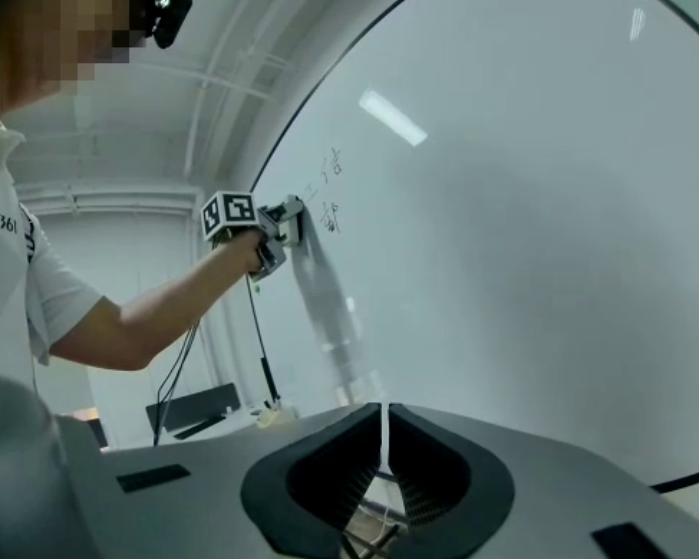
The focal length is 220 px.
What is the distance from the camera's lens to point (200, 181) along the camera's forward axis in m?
2.433

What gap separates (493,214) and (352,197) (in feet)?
0.766

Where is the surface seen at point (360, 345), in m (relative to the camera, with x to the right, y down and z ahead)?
(0.018, 0.115, 0.367)

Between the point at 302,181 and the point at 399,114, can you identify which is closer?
the point at 399,114

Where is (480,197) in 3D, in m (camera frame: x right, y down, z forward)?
(0.144, -0.096, 0.210)

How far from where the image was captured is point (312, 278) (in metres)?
0.468

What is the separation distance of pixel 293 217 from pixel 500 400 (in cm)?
49.4

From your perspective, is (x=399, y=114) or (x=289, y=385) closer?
(x=399, y=114)

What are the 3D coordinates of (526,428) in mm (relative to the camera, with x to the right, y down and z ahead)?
(200, 176, 167)

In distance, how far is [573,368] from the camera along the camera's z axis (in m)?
0.137

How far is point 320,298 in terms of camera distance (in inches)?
17.64

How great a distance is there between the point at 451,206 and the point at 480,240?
0.185 ft

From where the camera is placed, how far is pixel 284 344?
0.601 metres

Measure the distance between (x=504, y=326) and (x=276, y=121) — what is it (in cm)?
208.1

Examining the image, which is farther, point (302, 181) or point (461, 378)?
point (302, 181)

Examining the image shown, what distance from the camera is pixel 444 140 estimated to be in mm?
236

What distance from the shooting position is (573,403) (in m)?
0.132

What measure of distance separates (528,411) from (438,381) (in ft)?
0.399

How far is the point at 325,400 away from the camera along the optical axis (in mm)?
472

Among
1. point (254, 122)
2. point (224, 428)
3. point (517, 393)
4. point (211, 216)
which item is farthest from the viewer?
point (254, 122)

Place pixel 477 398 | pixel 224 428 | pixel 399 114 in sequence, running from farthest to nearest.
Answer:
pixel 224 428 → pixel 399 114 → pixel 477 398

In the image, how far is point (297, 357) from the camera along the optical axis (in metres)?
0.551
